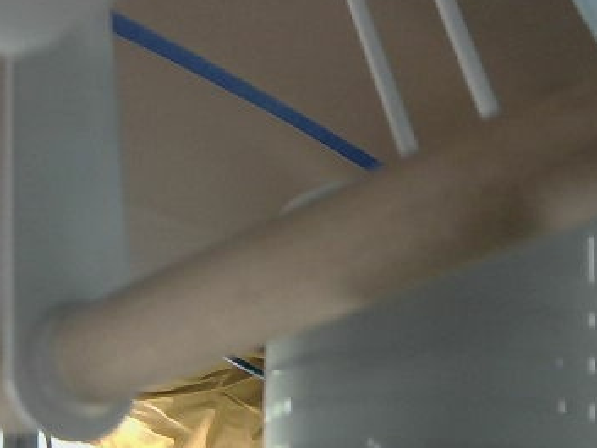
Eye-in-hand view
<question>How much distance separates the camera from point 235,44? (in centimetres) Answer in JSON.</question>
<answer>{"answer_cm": 32.4}</answer>
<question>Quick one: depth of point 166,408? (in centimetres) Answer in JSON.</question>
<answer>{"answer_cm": 142.8}</answer>
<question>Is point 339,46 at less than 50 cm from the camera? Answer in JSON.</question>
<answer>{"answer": true}</answer>
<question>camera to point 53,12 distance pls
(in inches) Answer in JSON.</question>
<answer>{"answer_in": 2.5}</answer>
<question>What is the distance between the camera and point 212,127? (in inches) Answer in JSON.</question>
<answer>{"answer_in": 15.0}</answer>
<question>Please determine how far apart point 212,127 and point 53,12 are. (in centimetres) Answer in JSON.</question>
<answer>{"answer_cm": 31.9}</answer>
